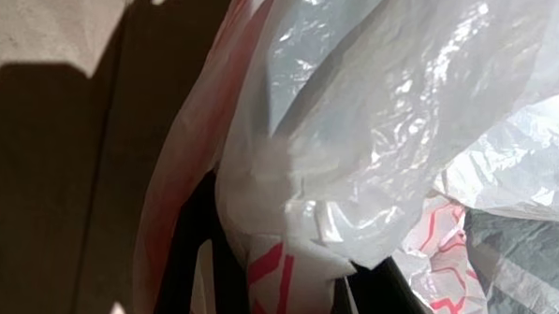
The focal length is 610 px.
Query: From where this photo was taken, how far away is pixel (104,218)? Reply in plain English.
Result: Maybe 36.1 cm.
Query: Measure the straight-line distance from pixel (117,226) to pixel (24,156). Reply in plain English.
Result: I get 6.9 cm.
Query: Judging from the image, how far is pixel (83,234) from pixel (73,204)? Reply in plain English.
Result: Estimated: 1.9 cm.
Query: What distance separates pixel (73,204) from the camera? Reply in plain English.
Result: I'd estimate 35.7 cm.
